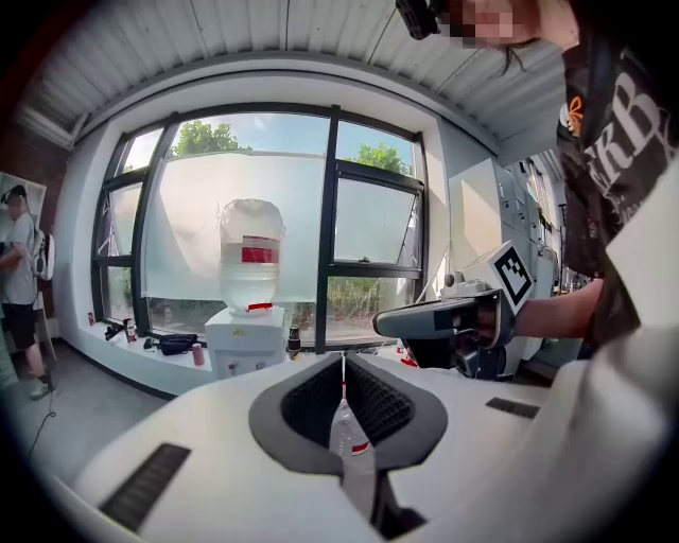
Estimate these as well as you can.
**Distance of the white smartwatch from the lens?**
I don't see any white smartwatch in this image.

**Can the camera see the dispenser right now?**
yes

**Checking: how far is the point at (357,268) from my camera right now?**
Roughly 1.293 m.

**Find the distance between the point at (361,249) and the camera.**
It's about 1.317 m away.

